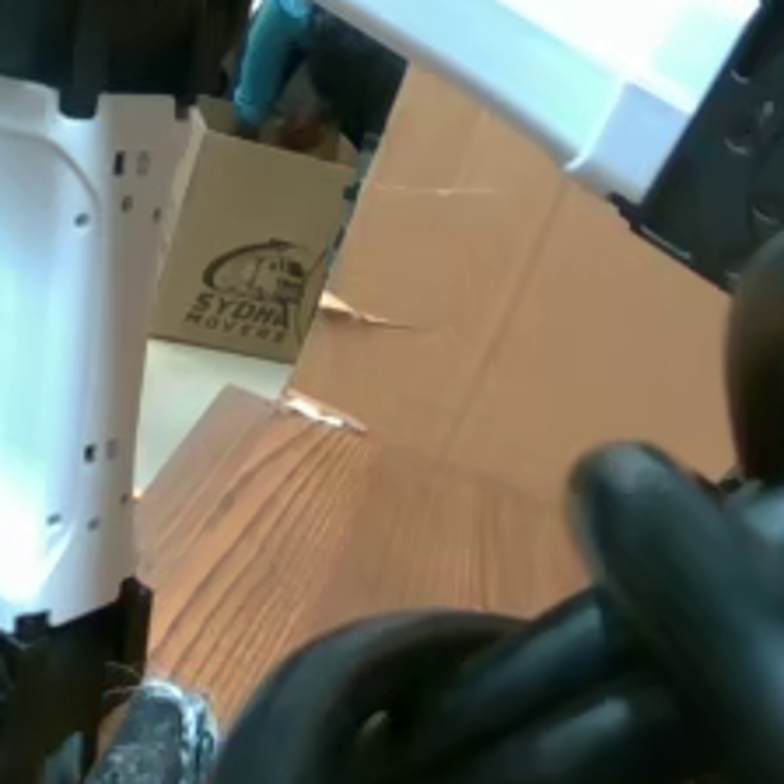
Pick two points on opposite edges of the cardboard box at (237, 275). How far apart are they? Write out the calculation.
True size ≈ 57.4 cm
Edge pixels: (216, 343), (276, 153)
Size in the image = √((276 − 216)² + (343 − 153)²) = 199 px
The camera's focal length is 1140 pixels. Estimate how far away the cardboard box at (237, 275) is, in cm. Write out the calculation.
Distance = focal length × true size / size in the image = 1140 × 57.4 / 199 = 328.8 cm
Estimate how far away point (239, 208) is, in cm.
311.1
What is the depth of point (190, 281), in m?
3.22
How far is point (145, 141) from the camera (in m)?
0.38
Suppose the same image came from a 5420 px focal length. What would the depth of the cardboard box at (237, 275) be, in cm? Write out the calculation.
Distance = focal length × true size / size in the image = 5420 × 57.4 / 199 = 1563.4 cm
